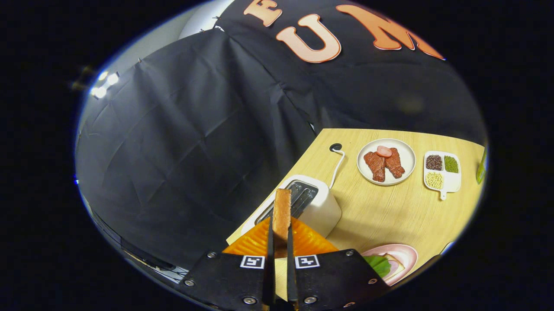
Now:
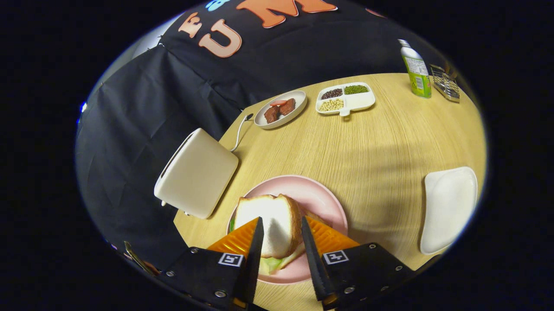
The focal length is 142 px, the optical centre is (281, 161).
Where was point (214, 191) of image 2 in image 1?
hidden
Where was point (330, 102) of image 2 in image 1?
[433, 174]
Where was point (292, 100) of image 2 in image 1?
[396, 152]
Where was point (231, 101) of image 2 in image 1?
[302, 112]
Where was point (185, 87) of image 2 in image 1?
[252, 85]
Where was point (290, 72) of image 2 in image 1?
[383, 104]
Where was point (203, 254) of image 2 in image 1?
on the gripper
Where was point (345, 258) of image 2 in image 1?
on the gripper
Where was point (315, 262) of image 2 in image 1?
on the gripper
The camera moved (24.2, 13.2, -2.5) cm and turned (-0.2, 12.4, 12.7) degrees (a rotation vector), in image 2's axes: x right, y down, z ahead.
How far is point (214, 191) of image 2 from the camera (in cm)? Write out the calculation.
Match in image 1: hidden, so can't triangulate
Depth by eye: about 32.1 cm
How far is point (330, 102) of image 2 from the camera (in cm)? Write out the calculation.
Match in image 1: (433, 174)
Lens distortion: too large to triangulate
Depth by eye: about 33.3 cm
